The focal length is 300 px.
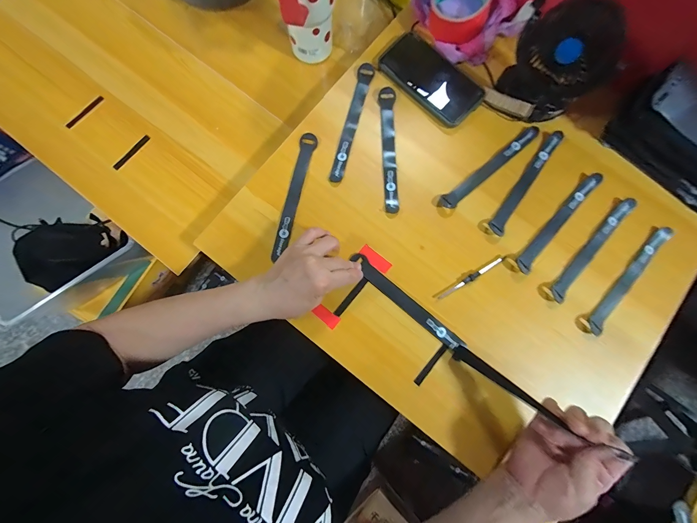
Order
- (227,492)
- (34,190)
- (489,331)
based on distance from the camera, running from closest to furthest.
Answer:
(227,492), (489,331), (34,190)

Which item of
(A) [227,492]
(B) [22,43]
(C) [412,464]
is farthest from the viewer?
(C) [412,464]

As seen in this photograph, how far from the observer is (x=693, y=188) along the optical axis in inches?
17.23

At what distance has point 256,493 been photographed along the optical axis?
0.840ft

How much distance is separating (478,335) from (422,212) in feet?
0.615

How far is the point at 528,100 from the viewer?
46.0 cm

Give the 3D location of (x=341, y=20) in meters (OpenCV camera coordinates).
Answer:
(-0.011, -0.414, 0.518)

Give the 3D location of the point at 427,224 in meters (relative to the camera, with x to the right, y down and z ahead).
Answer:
(0.114, -0.054, 0.436)

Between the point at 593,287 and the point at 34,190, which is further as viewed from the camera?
the point at 34,190

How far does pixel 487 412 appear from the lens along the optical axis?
0.393 metres

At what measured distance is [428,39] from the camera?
50.0 cm

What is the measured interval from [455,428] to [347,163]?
0.395 m

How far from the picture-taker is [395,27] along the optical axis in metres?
0.487

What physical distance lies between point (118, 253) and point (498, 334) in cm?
72.1

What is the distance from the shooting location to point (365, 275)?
0.420 metres

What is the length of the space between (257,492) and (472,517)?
24.8cm

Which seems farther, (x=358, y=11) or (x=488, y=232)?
(x=358, y=11)

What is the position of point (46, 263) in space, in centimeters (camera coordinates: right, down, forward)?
(-61.3, 0.4, 61.1)

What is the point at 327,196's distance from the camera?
1.439ft

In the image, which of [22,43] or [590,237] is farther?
[22,43]

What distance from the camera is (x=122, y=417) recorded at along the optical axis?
41.7cm

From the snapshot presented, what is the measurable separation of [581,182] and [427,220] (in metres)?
0.244

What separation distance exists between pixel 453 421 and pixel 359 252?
0.255m
